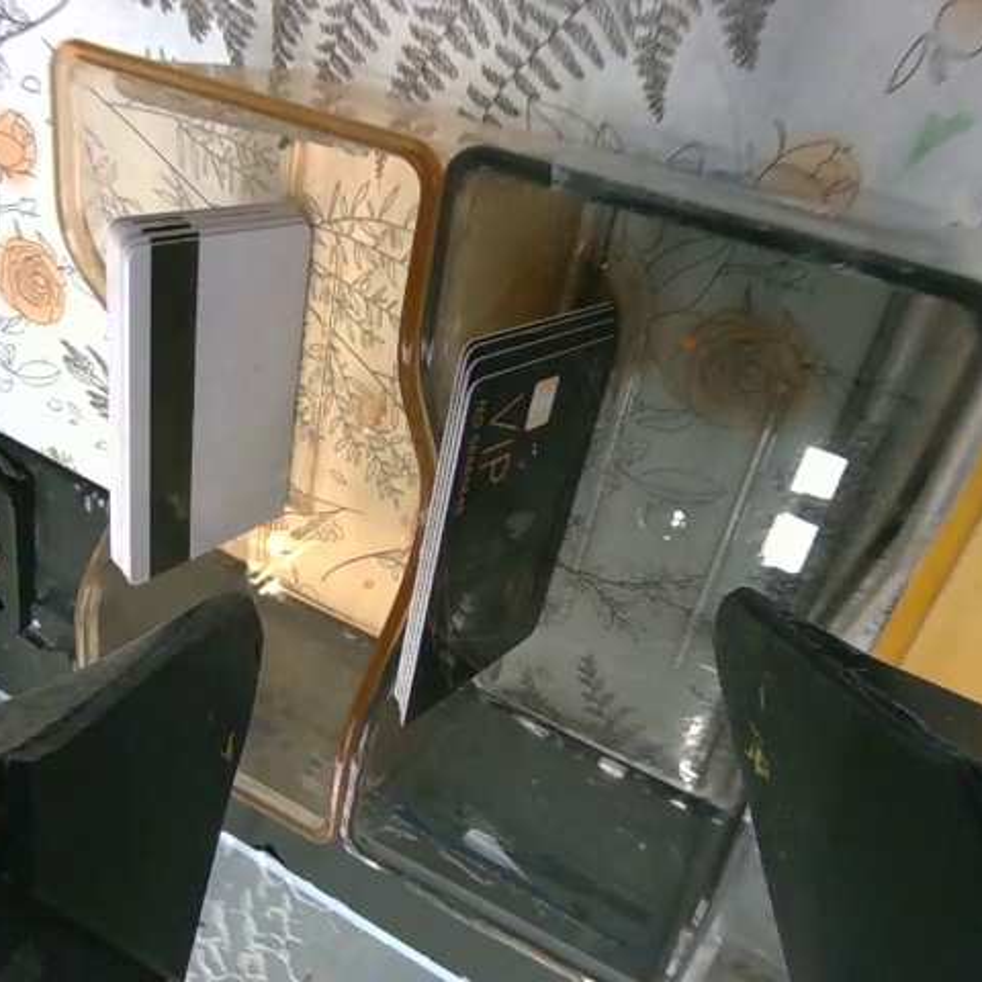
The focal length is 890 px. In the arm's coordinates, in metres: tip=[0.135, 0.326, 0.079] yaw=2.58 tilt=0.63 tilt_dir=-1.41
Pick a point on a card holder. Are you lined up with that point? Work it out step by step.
Card holder: at (690, 492)
Spot straight below the gripper: (625, 463)
Gap right in the image ≈ 0.015 m
Gap up in the image ≈ -0.005 m
Image right, in the arm's axes = (cos(yaw), sin(yaw)) = (cos(2.58), sin(2.58)) = (-0.846, 0.533)
Image up, in the arm's axes = (-sin(yaw), cos(yaw)) = (-0.533, -0.846)
Move = gap right * image right + gap up * image up = 0.015 * (-0.846, 0.533) + (-0.005) * (-0.533, -0.846) = (-0.010, 0.012) m
New position = tip + move = (0.135, 0.326) + (-0.010, 0.012) = (0.125, 0.338) m
Distance to move = sqrt((-0.010)^2 + 0.012^2) = 0.016 m
Lined up (within 0.02 m)? 0.016 < 0.02, so yes
